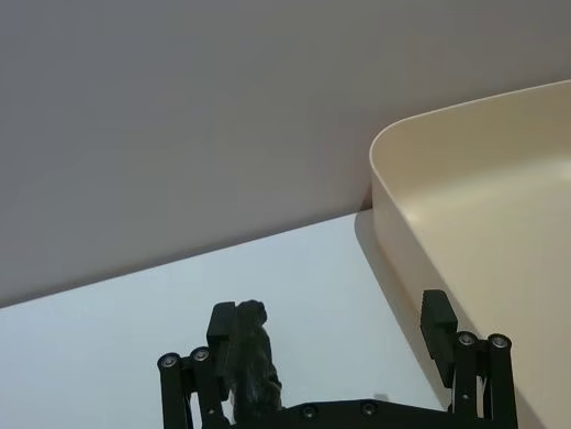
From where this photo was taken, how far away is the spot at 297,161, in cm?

32.6

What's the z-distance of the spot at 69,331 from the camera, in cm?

30.0

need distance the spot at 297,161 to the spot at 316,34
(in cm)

9.3

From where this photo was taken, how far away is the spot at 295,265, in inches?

13.0

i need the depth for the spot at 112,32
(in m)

0.236

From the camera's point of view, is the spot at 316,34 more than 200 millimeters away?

yes

